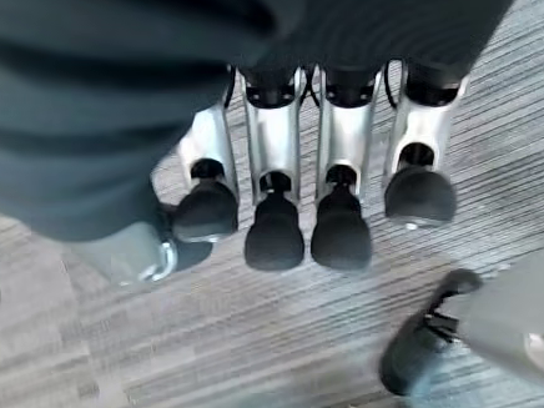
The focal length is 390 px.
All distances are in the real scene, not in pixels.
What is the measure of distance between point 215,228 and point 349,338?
475mm

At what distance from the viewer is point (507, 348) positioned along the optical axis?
251mm

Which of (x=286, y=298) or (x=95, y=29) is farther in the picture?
(x=286, y=298)

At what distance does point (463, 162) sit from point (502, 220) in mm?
90

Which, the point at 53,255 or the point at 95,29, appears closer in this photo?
the point at 95,29

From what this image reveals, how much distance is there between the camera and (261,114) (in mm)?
127

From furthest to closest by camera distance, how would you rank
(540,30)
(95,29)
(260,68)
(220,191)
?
(540,30) → (220,191) → (260,68) → (95,29)

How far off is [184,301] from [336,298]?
231mm

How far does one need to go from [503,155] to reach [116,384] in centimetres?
65.1

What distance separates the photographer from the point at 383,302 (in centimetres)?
53.0

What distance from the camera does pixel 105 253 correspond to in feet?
0.326

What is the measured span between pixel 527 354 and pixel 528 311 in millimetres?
30

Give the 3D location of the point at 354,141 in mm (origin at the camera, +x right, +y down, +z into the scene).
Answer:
(27, -20, 130)

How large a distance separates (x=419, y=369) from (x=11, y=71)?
1.795 ft

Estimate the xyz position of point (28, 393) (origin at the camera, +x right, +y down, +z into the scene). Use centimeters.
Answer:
(-39.9, 31.1, 63.4)

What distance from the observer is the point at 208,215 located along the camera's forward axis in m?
0.115

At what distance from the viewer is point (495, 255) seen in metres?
0.501

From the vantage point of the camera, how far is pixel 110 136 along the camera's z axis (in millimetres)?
69

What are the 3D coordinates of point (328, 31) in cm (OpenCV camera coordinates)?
(1.1, -3.2, 7.8)

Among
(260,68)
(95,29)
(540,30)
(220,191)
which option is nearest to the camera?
(95,29)

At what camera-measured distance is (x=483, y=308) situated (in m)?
0.300

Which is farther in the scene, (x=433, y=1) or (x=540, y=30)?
(x=540, y=30)

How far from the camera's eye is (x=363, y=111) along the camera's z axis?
12.6cm
